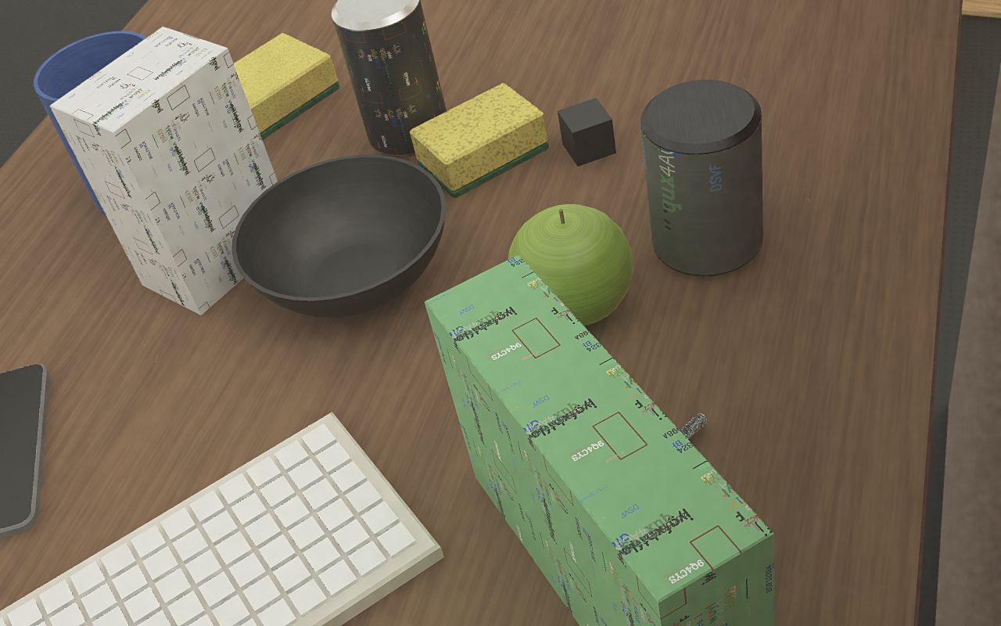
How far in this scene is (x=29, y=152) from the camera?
1.036m

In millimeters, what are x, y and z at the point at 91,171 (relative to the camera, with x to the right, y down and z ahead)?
(-273, -94, 800)

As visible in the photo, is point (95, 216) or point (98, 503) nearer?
point (98, 503)

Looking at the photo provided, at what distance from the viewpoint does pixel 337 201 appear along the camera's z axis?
0.878 meters

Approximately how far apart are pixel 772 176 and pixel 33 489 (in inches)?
21.18

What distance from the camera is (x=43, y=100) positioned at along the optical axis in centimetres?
87.7

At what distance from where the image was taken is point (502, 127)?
0.890 meters

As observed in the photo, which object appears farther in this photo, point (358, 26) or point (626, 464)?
point (358, 26)

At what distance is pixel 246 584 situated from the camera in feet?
2.171

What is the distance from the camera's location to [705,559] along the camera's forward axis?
1.551 ft

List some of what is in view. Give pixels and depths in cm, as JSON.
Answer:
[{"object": "can", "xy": [704, 176], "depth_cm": 73.0}, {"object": "cube", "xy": [586, 131], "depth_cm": 88.0}]

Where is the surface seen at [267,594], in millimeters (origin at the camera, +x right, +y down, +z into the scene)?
(-127, 153, 654)

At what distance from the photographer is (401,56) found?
34.55 inches

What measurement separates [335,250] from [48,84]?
0.260 metres

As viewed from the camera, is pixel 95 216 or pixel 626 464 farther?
pixel 95 216

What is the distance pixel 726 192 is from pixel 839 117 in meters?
0.198

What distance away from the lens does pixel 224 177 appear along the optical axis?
821mm

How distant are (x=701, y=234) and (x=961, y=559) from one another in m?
0.654
